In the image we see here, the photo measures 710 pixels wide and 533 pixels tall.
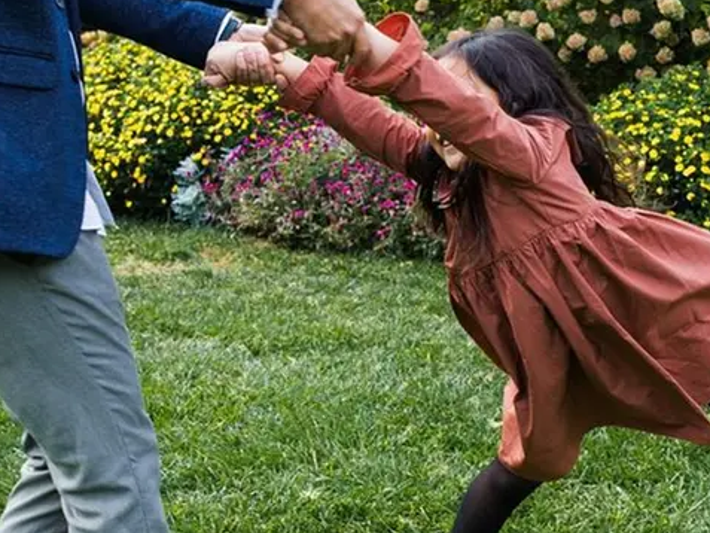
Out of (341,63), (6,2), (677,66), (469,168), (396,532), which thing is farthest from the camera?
(677,66)

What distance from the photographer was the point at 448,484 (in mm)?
3386

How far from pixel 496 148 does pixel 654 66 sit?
657 centimetres

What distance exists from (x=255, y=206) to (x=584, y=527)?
502 centimetres

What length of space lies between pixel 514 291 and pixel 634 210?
0.35 metres

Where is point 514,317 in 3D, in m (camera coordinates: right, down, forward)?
(0.32, 0.10, 2.32)

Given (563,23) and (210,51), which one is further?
(563,23)

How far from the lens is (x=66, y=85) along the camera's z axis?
5.57 feet

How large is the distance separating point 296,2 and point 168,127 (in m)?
7.14

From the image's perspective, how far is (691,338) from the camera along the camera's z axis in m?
2.42

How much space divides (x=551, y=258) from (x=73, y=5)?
1.04 meters

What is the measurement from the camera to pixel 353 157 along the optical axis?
774 cm

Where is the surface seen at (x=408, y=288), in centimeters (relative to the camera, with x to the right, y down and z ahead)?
(29, 12, 638)

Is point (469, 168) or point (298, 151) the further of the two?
point (298, 151)

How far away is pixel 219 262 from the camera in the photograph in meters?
7.21

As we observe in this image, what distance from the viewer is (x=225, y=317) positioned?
18.2ft

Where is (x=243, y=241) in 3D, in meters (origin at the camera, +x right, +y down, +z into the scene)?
(-0.76, -0.17, 7.88)

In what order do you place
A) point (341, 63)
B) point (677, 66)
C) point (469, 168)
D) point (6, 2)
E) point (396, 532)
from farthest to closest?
point (677, 66)
point (396, 532)
point (469, 168)
point (341, 63)
point (6, 2)

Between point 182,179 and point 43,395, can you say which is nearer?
point 43,395

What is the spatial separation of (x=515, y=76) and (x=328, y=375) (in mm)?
2241

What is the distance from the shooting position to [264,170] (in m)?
8.08

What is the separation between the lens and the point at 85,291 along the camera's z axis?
175cm

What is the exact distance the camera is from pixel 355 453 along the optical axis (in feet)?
11.8
